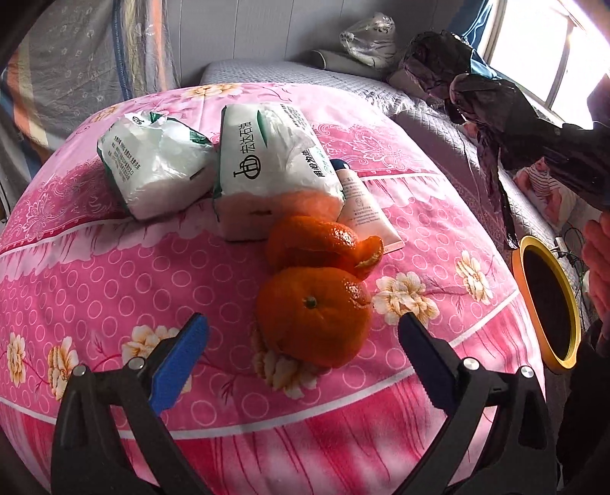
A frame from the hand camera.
how far is it pixel column 369, row 90 to pixel column 143, row 339
Use m.
=> 1.437 m
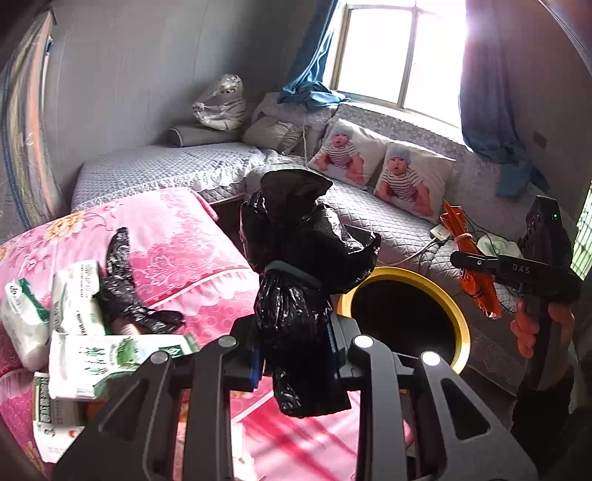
how far is it pixel column 143, row 319 to pixel column 369, row 159
Use m.
=> 1.252 m
